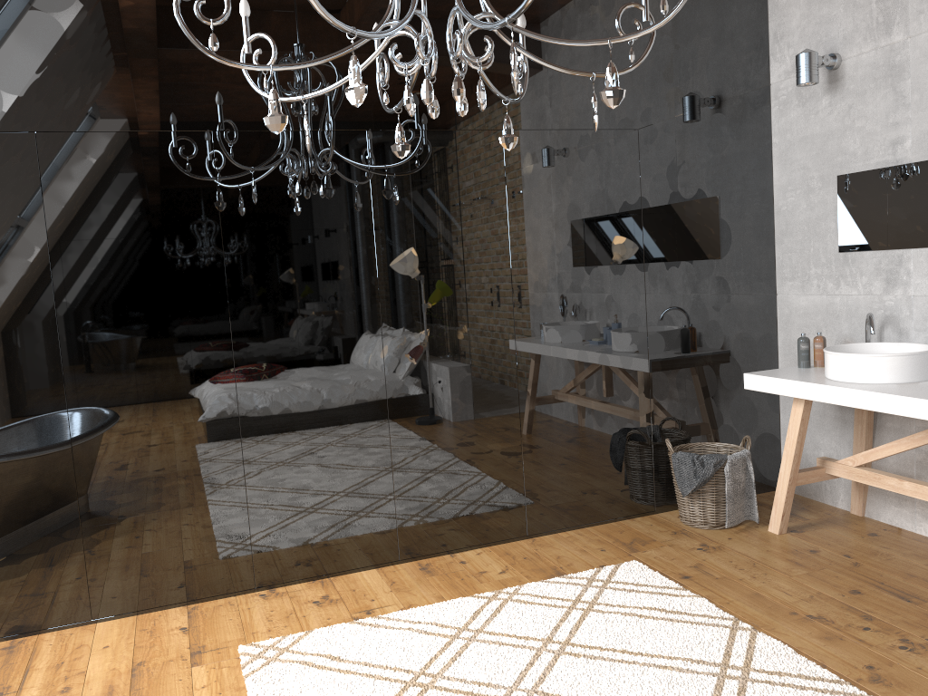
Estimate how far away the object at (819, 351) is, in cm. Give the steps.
Endpoints: (819, 332), (819, 367)
Real size: about 17.2 cm
Size in pixels = 367 - 332 = 35 px
Focal length: about 800 px
Distance from the camera = focal length * real size / size in pixels = 800 * 17.2 / 35 = 393.1 cm
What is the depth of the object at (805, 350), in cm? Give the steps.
Endpoints: (803, 333), (804, 368)
Real size: about 17.1 cm
Size in pixels = sqrt((804 - 803)^2 + (368 - 333)^2) = 35 px
Distance from the camera = focal length * real size / size in pixels = 800 * 17.1 / 35 = 390.9 cm
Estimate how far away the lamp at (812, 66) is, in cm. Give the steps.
Endpoints: (795, 62), (841, 62)
Real size: about 22.0 cm
Size in pixels = 841 - 795 = 46 px
Distance from the camera = focal length * real size / size in pixels = 800 * 22.0 / 46 = 382.6 cm
